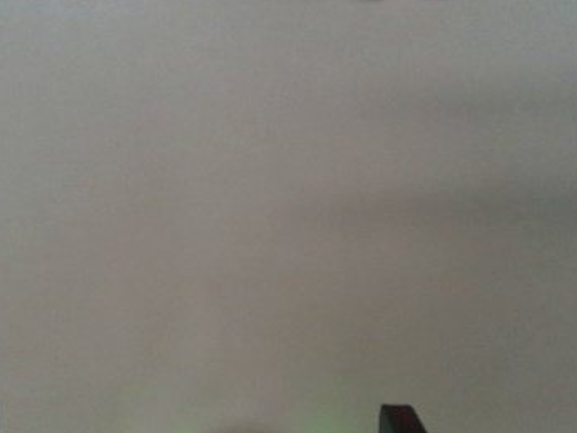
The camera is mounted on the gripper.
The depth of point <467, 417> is 74 cm.
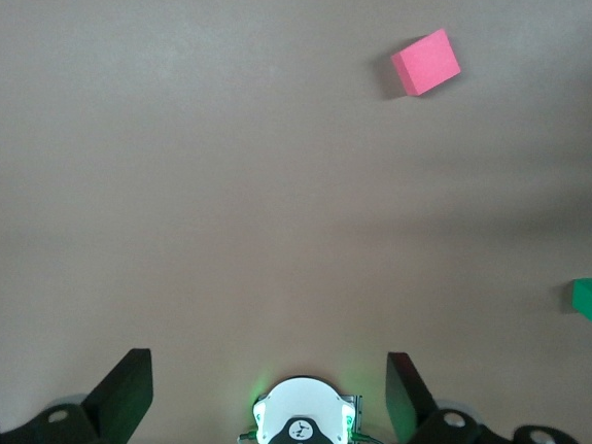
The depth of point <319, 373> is 72 cm.
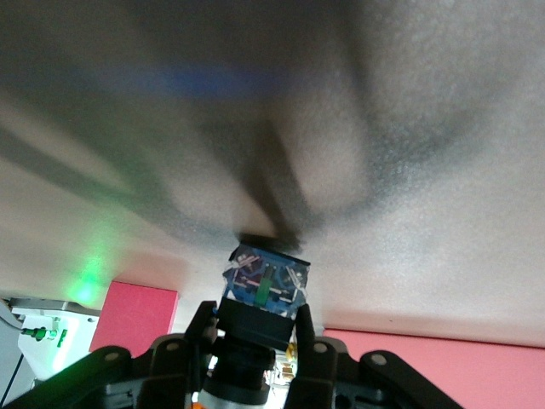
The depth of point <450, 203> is 10 cm.
